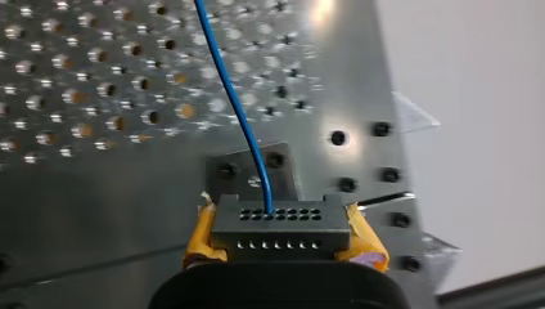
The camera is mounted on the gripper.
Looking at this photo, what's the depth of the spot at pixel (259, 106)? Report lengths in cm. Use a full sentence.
The z-distance from the camera to the spot at pixel (259, 106) is 23.9 cm.
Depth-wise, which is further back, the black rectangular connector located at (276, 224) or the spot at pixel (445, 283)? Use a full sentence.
In terms of distance to the camera, between the black rectangular connector located at (276, 224) and the spot at pixel (445, 283) the larger belongs to the spot at pixel (445, 283).
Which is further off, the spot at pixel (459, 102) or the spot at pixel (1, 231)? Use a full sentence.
Out of the spot at pixel (459, 102) and the spot at pixel (1, 231), the one further from the camera is the spot at pixel (459, 102).
